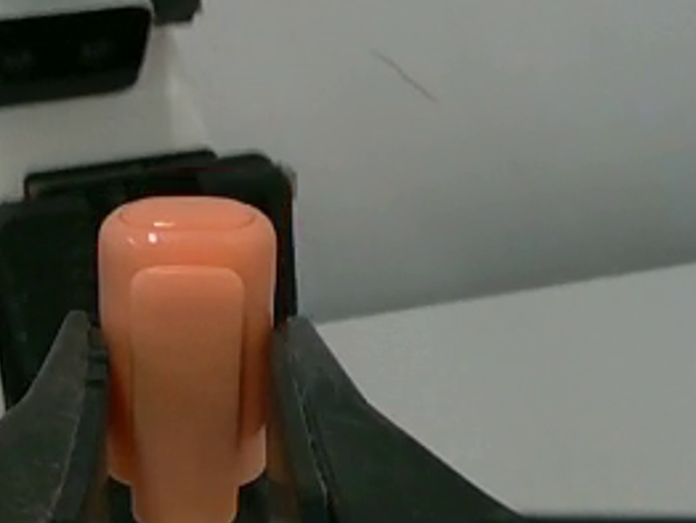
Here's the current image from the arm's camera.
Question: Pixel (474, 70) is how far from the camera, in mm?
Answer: approx. 860 mm

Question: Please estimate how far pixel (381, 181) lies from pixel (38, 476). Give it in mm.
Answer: approx. 831 mm

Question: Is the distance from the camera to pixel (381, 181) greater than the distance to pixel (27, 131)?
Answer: yes

